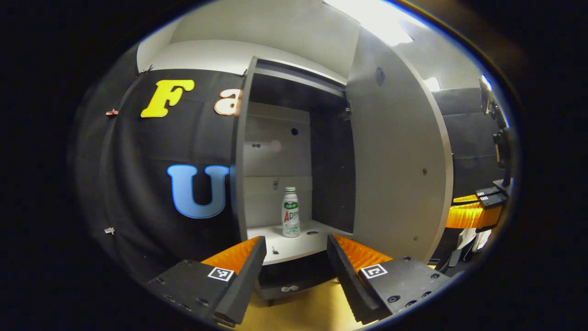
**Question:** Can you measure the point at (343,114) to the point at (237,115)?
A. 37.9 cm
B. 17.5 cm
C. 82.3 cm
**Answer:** A

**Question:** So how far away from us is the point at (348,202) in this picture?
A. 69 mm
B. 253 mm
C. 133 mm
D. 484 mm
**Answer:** D

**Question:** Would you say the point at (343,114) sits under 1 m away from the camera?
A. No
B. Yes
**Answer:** B

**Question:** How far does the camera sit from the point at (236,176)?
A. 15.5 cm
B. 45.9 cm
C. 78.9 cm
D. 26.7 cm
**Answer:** D

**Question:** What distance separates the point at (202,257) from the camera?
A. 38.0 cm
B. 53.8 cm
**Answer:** B

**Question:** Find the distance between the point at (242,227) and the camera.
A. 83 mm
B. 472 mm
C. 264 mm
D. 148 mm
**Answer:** C

